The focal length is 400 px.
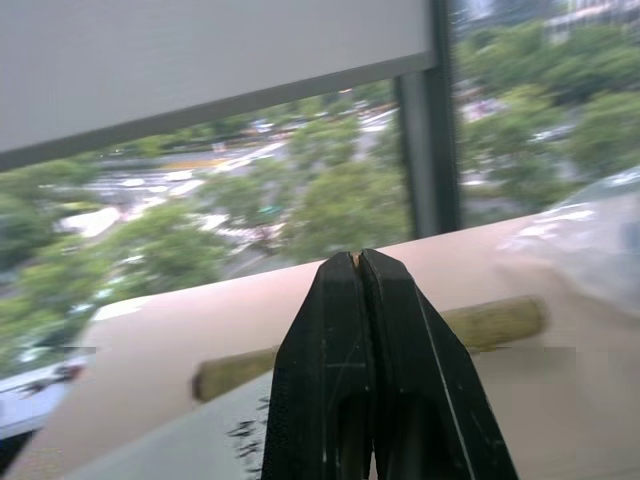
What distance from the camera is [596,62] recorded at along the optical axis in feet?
2.915

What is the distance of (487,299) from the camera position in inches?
17.00

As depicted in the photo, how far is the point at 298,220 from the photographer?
1.022 metres

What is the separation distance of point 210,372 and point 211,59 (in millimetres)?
523

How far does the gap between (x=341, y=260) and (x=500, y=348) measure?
32.7cm

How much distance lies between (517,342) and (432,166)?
635 millimetres

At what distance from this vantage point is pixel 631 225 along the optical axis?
0.376 meters

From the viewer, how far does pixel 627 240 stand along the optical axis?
0.371 m

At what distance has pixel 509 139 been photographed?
92.7 cm

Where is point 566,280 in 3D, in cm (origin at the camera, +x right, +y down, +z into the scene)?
(28.1, 4.6, 43.8)

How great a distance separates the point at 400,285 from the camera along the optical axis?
7.8cm

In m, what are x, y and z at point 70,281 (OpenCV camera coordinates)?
(-0.635, 0.109, 1.012)

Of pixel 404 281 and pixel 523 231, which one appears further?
pixel 523 231

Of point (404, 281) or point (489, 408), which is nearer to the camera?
point (489, 408)

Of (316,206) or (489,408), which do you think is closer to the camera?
(489,408)

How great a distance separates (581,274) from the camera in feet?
1.317

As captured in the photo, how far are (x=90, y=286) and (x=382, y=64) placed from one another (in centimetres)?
89.1
